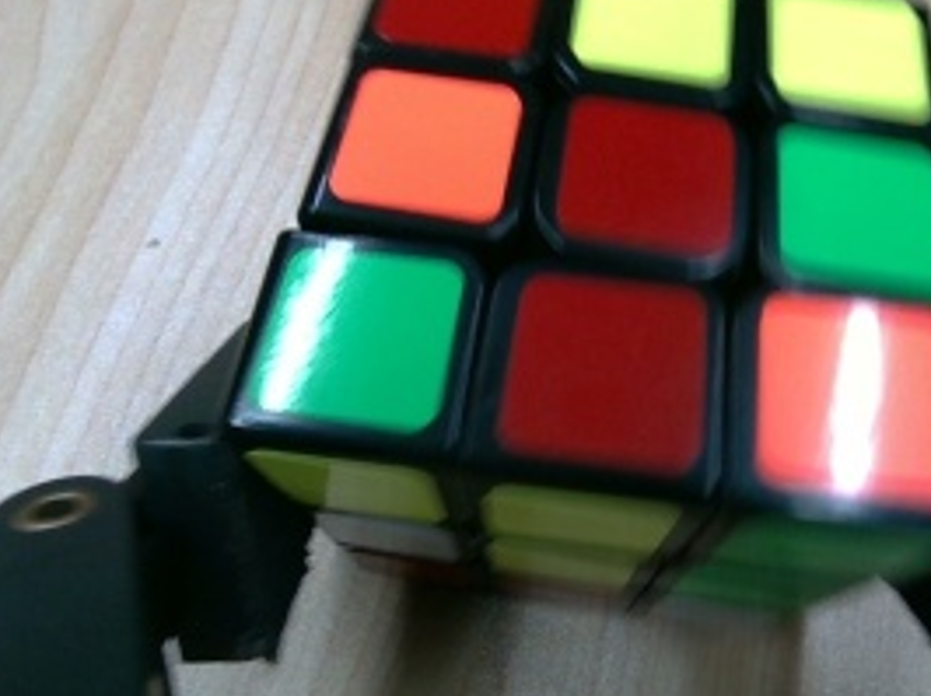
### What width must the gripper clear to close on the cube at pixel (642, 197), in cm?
1.7 cm

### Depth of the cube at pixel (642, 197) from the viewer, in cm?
6.2 cm

